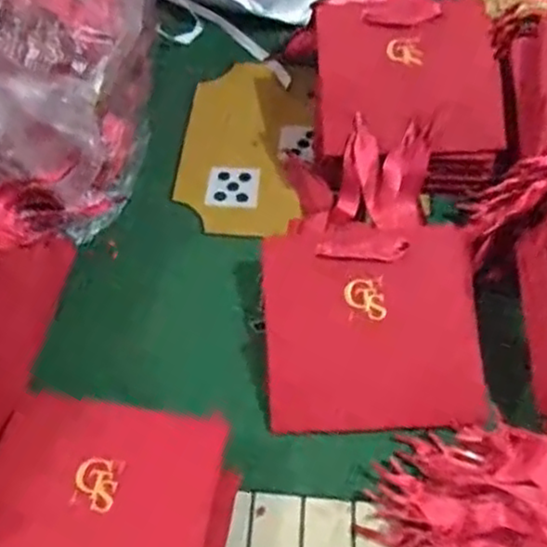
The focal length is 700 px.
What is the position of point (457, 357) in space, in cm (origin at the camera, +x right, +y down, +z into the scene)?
(12.4, 5.6, 48.1)

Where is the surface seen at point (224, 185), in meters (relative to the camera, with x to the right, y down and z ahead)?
(-0.042, -0.075, 0.594)

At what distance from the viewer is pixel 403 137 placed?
0.539 m

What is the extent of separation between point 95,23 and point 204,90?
192 mm

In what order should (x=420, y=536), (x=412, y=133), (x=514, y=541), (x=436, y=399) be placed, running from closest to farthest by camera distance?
(x=514, y=541) < (x=420, y=536) < (x=436, y=399) < (x=412, y=133)

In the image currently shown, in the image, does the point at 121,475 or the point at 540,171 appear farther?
the point at 540,171

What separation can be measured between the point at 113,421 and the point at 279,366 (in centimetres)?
11.4

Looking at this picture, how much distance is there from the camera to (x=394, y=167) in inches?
21.22

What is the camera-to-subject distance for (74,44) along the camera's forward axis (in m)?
0.455

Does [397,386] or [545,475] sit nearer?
[545,475]

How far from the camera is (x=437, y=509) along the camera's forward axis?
1.376ft

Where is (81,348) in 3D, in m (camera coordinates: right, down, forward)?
(-0.150, 0.058, 0.546)

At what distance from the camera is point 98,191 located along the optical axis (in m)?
0.566

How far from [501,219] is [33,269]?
0.346m

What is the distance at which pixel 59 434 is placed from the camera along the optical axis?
437mm

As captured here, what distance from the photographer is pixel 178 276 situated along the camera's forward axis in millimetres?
553

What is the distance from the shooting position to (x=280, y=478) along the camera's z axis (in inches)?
18.42

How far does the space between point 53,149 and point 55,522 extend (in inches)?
10.72

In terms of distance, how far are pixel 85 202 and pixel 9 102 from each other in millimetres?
102

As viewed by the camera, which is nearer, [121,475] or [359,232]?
[121,475]

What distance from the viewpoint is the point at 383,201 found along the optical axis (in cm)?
54.1

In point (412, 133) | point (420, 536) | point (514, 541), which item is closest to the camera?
point (514, 541)

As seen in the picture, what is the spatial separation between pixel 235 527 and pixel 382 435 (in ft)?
0.368
